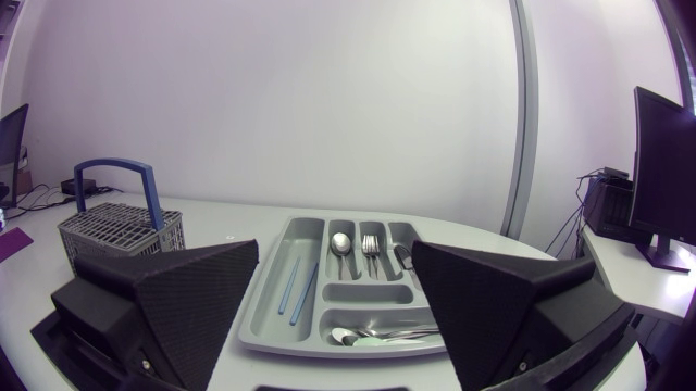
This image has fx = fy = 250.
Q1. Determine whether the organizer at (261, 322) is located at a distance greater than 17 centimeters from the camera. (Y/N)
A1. Y.

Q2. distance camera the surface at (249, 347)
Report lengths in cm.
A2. Approx. 21.6 centimeters.

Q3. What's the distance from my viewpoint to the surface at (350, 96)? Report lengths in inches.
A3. Approx. 29.2 inches.

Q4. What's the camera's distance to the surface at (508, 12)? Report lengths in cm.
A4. Approx. 66.2 centimeters.

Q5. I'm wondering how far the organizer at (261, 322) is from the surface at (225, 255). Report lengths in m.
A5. Approx. 0.266 meters.

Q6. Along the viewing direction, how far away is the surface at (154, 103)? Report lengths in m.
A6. Approx. 0.710 meters.

